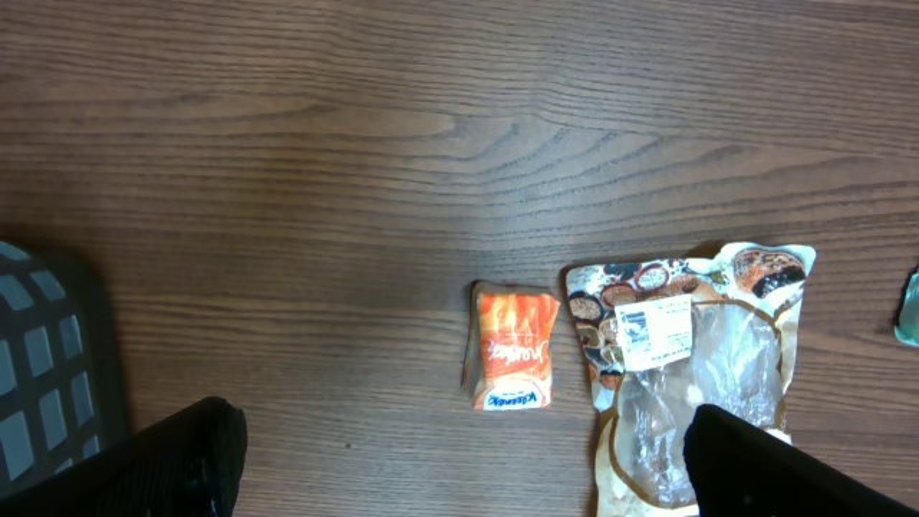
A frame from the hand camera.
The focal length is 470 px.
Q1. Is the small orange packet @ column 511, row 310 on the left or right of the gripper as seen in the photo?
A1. Right!

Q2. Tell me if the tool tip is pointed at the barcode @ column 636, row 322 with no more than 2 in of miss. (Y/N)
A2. N

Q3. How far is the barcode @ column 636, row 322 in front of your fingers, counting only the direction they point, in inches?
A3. Around 6.7 in forward.

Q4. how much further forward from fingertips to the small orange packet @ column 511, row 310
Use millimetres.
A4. I'd say 165 mm.

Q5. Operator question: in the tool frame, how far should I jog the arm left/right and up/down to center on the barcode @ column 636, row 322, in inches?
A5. To center the barcode @ column 636, row 322 on the tool axis, the gripper moves 4.2 in right and 3.5 in down.

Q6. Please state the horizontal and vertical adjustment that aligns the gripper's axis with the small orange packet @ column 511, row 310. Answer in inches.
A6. Move the gripper 1.2 in right and 3.0 in down.

